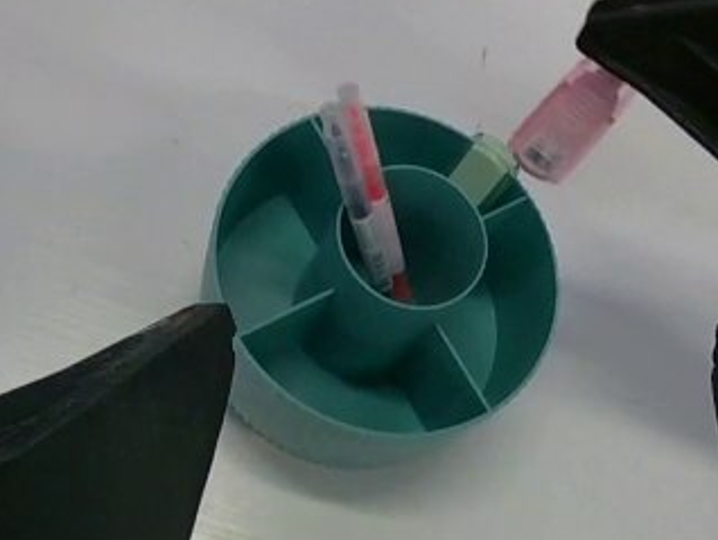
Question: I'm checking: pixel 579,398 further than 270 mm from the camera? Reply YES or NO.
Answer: YES.

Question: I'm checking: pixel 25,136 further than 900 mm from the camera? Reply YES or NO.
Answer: NO.

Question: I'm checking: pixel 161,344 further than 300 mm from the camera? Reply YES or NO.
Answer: NO.

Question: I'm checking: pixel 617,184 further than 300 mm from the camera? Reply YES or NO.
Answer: YES.

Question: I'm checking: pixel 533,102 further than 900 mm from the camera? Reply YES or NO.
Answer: NO.

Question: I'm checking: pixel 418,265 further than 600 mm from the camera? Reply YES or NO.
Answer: NO.

